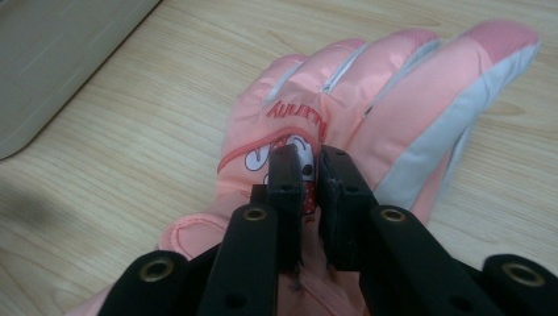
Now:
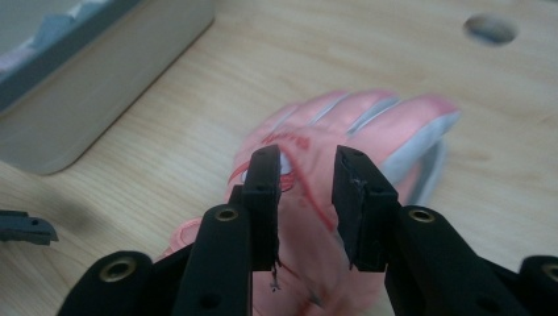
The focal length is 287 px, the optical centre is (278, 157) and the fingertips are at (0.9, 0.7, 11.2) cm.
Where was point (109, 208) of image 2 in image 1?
[72, 197]
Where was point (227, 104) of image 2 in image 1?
[208, 67]
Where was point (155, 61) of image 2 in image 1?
[118, 19]
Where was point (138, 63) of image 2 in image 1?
[96, 21]
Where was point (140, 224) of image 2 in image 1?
[110, 214]
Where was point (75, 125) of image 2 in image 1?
[20, 99]
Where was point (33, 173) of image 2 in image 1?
out of view
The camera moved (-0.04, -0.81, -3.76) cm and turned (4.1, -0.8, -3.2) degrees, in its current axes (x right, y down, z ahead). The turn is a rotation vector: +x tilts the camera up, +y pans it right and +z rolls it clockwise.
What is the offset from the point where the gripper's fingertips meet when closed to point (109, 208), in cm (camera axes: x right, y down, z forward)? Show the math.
Match in image 1: (72, 197)
Lens distortion: small
With the camera's turn undone = (72, 197) rotated by (-4.1, 0.8, 3.2) degrees = (73, 206)
Shift in x = 73 − 109 = -36 px
Pixels from centre = 73 − 278 = -205 px
Depth = (focal length × move right − pixels from centre × move ahead) ÷ shift = (287 × (-0.04) − (-205) × (-3.76)) ÷ (-36) = (-11.48 − 770.8) ÷ (-36) = -782.28 ÷ (-36) = 21.7 cm
Right of the camera = (x − centre x) × depth ÷ focal length = (109 − 278) × 21.7 ÷ 287 = -12.8 cm
Down from the camera = (y − centre y) × depth ÷ focal length = (208 − 157) × 21.7 ÷ 287 = 3.9 cm
From the fingertips = (right, down, depth) − fingertips = (-12.8, 3.9, 21.7) − (0.9, 0.7, 11.2) = (-13.7, 3.2, 10.5) cm
Would the fingertips close on that exact spot? no
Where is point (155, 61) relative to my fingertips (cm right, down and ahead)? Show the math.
Match in image 1: (118, 19)
Lens distortion: small
With the camera's turn undone = (118, 19) rotated by (-4.1, 0.8, 3.2) degrees = (135, 36)
Shift in y = 36 − 61 = -25 px
Pixels from centre = 36 − 157 = -121 px
Depth = (focal length × move down − pixels from centre × move ahead) ÷ shift = (287 × (-0.81) − (-121) × (-3.76)) ÷ (-25) = (-232.47 − 454.96) ÷ (-25) = -687.43 ÷ (-25) = 27.5 cm
Right of the camera = (x − centre x) × depth ÷ focal length = (155 − 278) × 27.5 ÷ 287 = -11.8 cm
Down from the camera = (y − centre y) × depth ÷ focal length = (61 − 157) × 27.5 ÷ 287 = -9.2 cm
From the fingertips = (right, down, depth) − fingertips = (-11.8, -9.2, 27.5) − (0.9, 0.7, 11.2) = (-12.7, -9.9, 16.3) cm
Would the fingertips close on that exact spot? no
